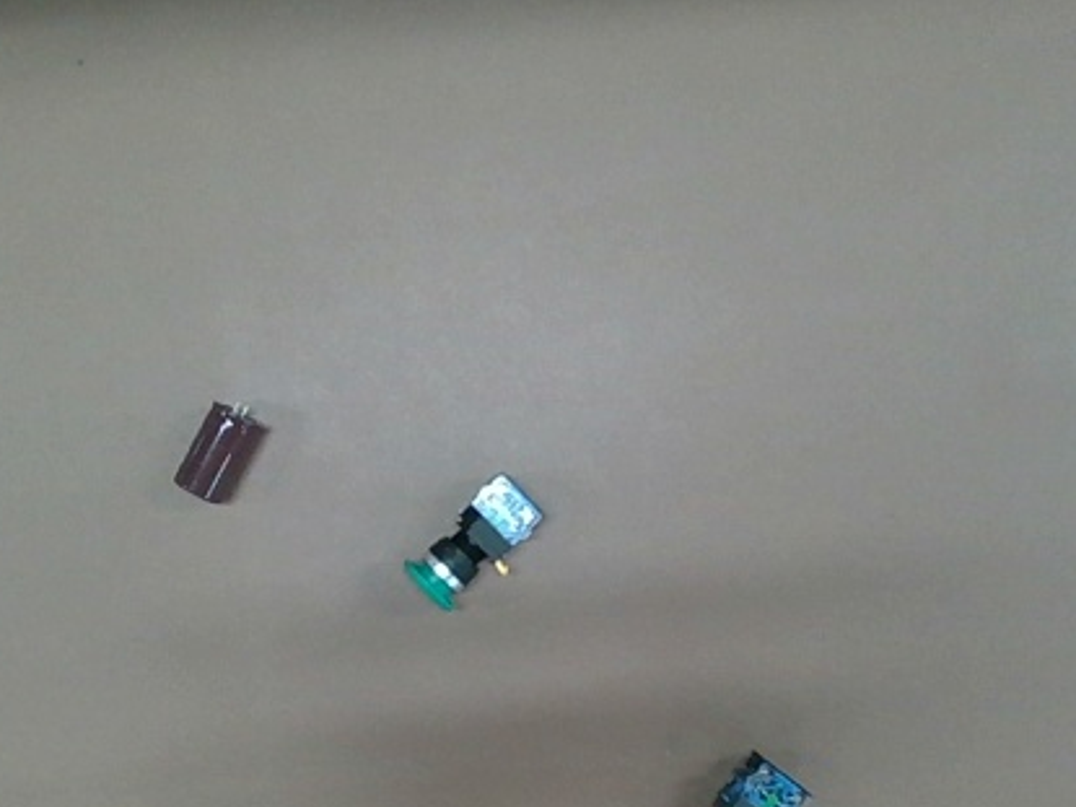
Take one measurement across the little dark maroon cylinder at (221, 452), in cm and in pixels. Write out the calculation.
Actual size: about 5.5 cm
Endpoints: (200, 496), (244, 408)
Size in pixels = sqrt((244 - 200)^2 + (496 - 408)^2) = 98 px
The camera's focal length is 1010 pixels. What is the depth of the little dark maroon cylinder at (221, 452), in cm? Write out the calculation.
Depth = focal length * actual size / size in pixels = 1010 * 5.5 / 98 = 56.7 cm
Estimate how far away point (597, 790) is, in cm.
59.0
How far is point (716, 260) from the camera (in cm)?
56.4
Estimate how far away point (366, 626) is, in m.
0.585
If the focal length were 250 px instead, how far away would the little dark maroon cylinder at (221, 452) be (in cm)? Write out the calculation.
Depth = focal length * actual size / size in pixels = 250 * 5.5 / 98 = 14.0 cm
